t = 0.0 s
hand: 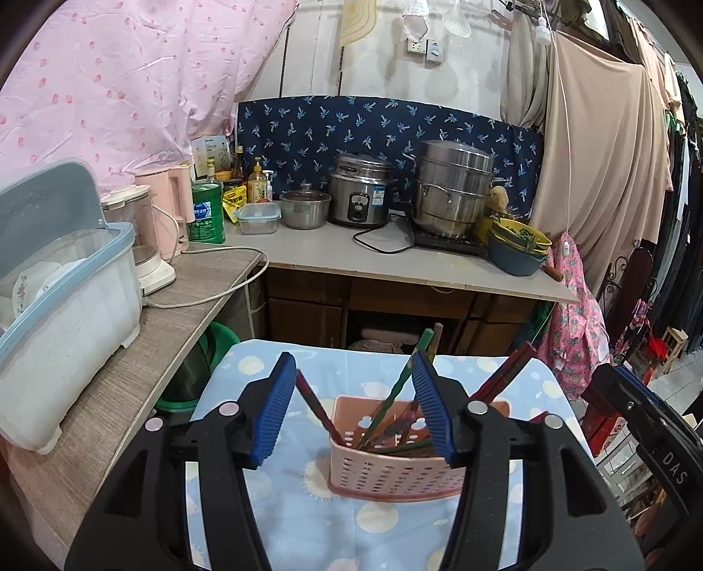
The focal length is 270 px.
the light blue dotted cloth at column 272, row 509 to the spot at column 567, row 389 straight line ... 1146 millimeters.
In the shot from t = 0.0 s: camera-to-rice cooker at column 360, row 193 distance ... 904 millimeters.
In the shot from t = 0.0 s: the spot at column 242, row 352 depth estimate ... 468 millimeters.
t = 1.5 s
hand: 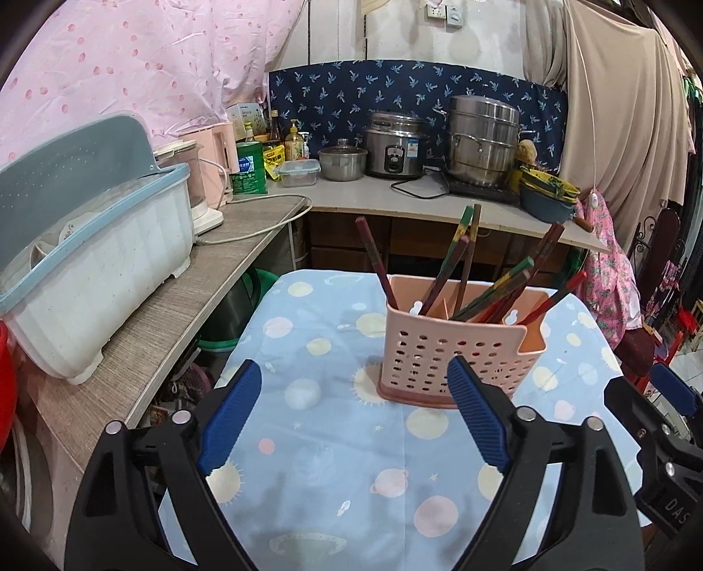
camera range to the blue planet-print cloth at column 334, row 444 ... 266 millimeters.
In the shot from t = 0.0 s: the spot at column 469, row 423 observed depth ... 70 millimeters.
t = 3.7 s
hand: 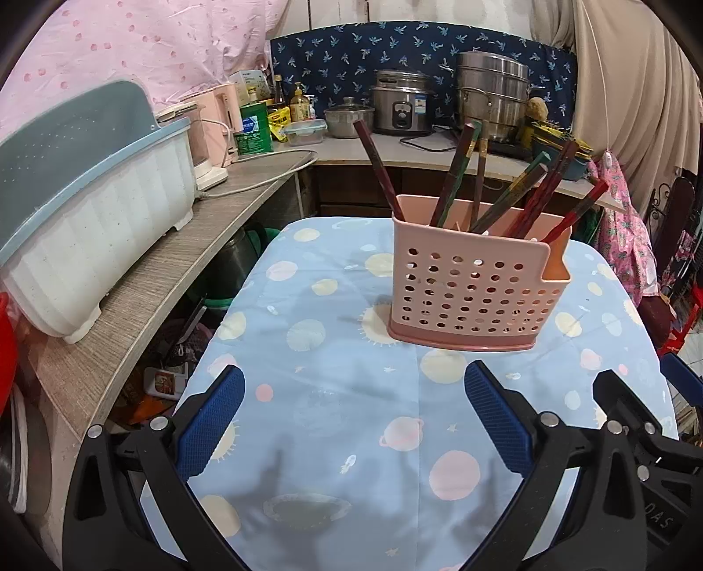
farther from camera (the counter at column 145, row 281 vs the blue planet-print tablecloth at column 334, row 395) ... The counter.
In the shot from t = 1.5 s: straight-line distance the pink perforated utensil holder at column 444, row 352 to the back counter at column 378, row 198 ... 646 millimeters.
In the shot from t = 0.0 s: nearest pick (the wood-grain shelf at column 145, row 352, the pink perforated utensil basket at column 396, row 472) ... The pink perforated utensil basket.
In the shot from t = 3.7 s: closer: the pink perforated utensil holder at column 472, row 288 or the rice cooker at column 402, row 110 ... The pink perforated utensil holder.
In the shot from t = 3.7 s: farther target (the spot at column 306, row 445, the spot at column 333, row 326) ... The spot at column 333, row 326.
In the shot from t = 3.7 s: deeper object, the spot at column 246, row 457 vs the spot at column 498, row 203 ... The spot at column 246, row 457.
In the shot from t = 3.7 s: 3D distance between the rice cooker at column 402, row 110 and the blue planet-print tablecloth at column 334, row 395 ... 932 millimeters.
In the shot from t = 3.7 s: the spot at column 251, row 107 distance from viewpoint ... 640 millimeters.
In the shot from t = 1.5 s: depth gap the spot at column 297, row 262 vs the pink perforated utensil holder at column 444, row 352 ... 657 millimeters.
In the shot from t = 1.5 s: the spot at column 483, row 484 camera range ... 210 millimeters.
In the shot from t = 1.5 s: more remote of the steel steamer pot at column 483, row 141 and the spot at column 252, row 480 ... The steel steamer pot at column 483, row 141.
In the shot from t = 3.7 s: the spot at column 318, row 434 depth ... 222 millimeters.
